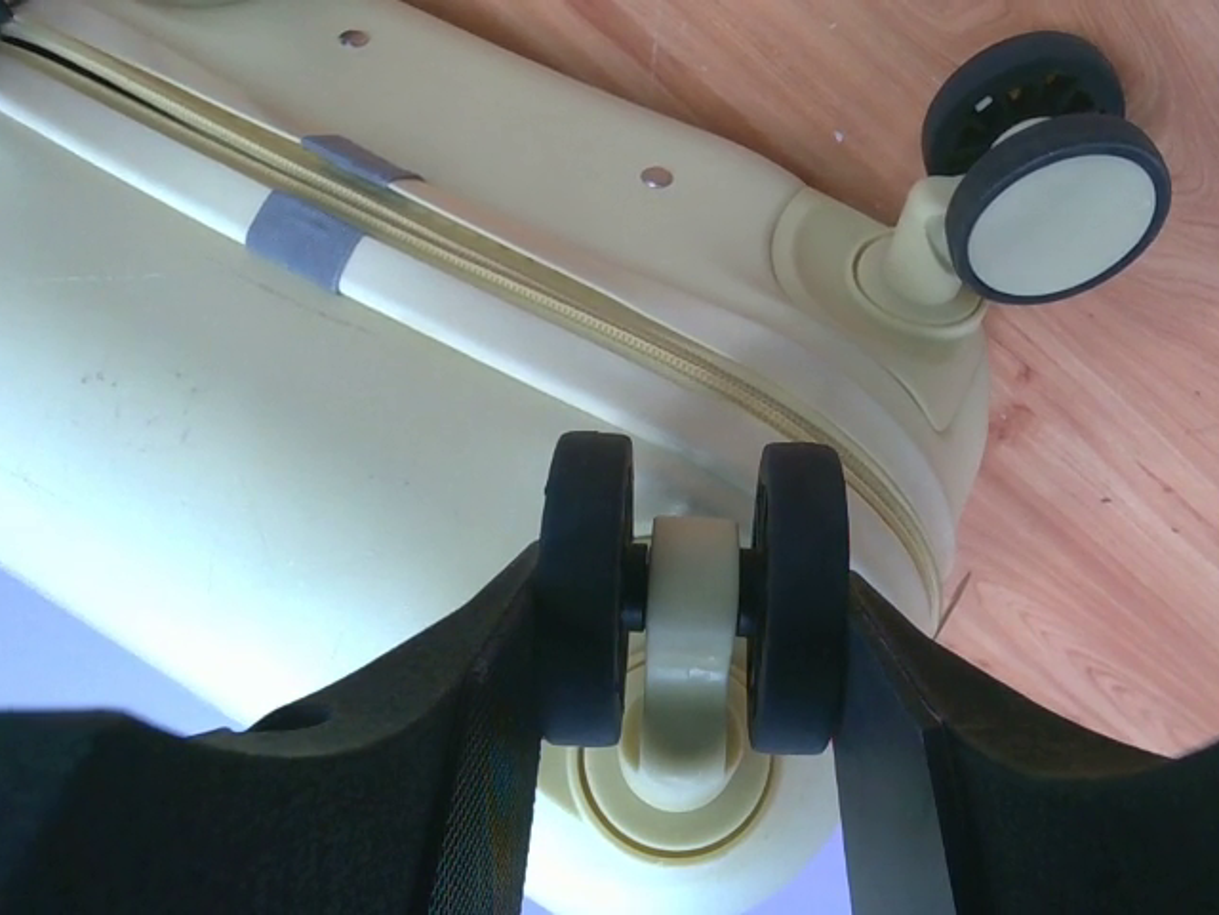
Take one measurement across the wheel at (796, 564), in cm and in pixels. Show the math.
True span ~ 4.9 cm
Edges: (796, 445), (796, 753)
Span in pixels = 753 - 445 = 308 px
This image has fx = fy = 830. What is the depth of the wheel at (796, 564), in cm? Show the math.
Distance from the camera = focal length * true span / span in pixels = 830 * 4.9 / 308 = 13.2 cm
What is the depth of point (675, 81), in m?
0.29
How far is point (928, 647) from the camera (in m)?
0.10
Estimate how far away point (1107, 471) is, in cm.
33.6
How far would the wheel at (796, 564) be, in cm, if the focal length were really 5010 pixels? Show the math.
Distance from the camera = focal length * true span / span in pixels = 5010 * 4.9 / 308 = 79.7 cm
